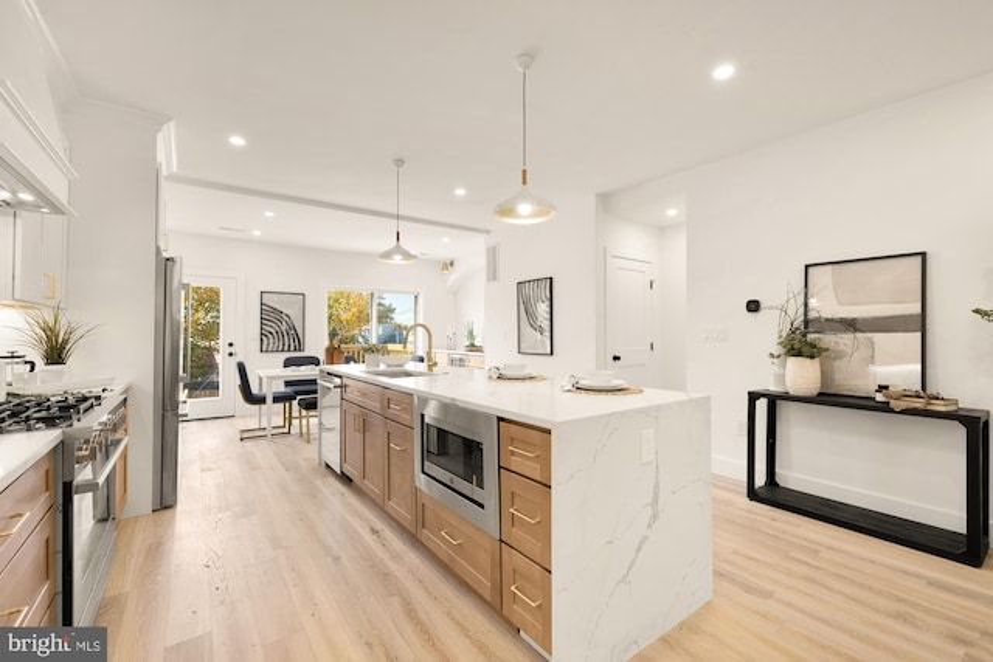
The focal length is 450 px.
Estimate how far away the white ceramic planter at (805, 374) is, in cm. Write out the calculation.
Endpoints: (802, 357), (802, 396)
Actual size ≈ 26.1 cm
Apparent size = 396 − 357 = 39 px
Depth = focal length × actual size / apparent size = 450 × 26.1 / 39 = 301.2 cm
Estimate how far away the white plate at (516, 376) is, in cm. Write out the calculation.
Endpoints: (497, 376), (534, 376)
Actual size ≈ 22.3 cm
Apparent size = 534 − 497 = 37 px
Depth = focal length × actual size / apparent size = 450 × 22.3 / 37 = 271.2 cm
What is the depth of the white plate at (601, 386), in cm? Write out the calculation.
Endpoints: (574, 385), (628, 387)
Actual size ≈ 25.5 cm
Apparent size = √((628 − 574)² + (387 − 385)²) = 54 px
Depth = focal length × actual size / apparent size = 450 × 25.5 / 54 = 212.5 cm
